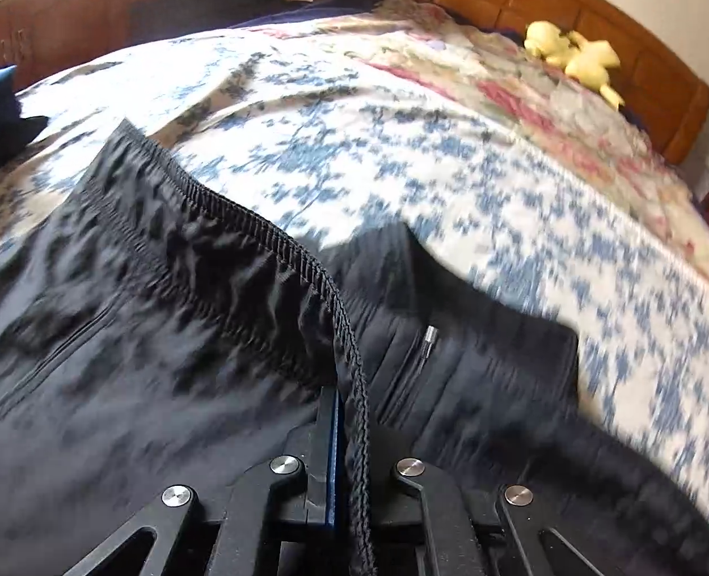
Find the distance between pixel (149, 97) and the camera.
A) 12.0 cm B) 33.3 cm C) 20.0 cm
B

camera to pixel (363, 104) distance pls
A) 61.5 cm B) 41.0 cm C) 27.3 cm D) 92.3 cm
B

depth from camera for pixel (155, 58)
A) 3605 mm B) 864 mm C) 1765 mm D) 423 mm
D

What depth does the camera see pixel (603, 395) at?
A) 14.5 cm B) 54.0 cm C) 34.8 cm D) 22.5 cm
D

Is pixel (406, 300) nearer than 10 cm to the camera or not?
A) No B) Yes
A

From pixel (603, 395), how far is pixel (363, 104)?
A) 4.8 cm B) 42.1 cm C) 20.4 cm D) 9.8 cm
B

